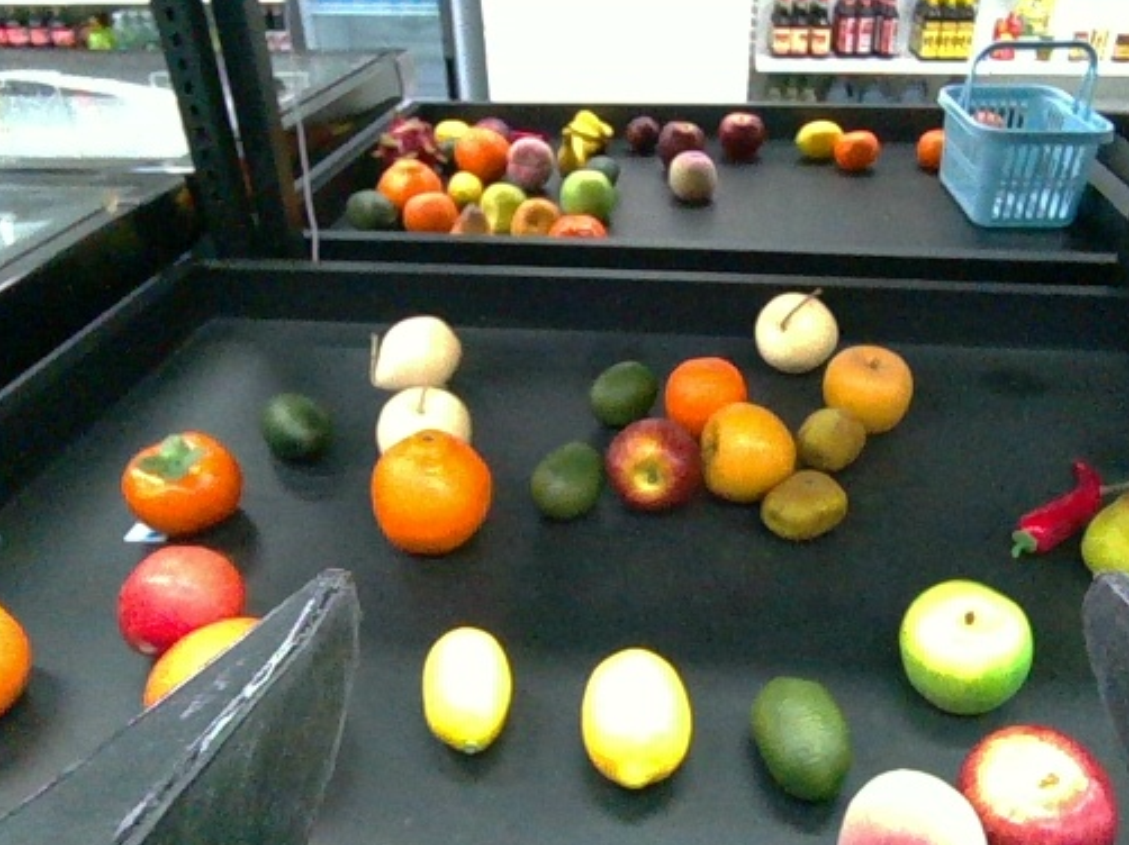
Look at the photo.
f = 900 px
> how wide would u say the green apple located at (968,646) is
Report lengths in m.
0.084 m
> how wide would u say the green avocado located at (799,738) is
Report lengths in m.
0.060 m
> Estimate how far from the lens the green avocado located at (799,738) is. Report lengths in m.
0.527 m
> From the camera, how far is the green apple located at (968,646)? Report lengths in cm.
56.9 cm
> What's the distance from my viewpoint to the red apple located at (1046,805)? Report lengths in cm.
46.6 cm
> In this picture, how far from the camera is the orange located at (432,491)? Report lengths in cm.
68.9 cm
